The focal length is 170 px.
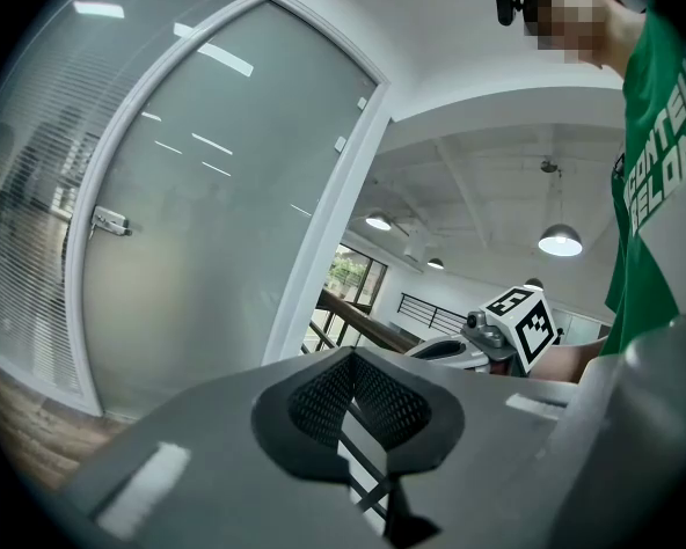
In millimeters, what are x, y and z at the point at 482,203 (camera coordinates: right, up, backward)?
(2862, 1437, -2800)

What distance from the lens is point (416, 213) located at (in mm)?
4051

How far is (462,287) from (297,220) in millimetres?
5877

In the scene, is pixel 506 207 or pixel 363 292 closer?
pixel 506 207

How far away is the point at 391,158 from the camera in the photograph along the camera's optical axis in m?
2.721

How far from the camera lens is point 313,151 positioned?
26.62 inches

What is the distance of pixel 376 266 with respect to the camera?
19.095 ft

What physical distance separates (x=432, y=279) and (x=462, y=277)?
1.045 meters

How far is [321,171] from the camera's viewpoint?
2.390 ft

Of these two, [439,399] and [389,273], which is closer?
[439,399]

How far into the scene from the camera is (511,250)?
364.9 cm

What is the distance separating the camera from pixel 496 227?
3.273 metres

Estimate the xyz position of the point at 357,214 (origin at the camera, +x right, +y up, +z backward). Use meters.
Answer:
(0.354, 1.493, -4.197)

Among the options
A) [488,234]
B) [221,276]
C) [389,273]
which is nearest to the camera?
[221,276]

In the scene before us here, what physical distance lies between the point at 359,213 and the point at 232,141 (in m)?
3.995

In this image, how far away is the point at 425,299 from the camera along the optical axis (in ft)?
18.882

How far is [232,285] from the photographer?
2.133 feet

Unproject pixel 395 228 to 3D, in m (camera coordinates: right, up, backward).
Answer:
(1.241, 1.079, -3.919)

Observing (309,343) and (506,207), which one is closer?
(506,207)

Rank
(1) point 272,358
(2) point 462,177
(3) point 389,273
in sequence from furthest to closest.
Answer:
1. (3) point 389,273
2. (2) point 462,177
3. (1) point 272,358

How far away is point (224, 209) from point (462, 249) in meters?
6.062

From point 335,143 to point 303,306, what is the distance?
31.57 inches

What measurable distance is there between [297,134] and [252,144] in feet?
0.656
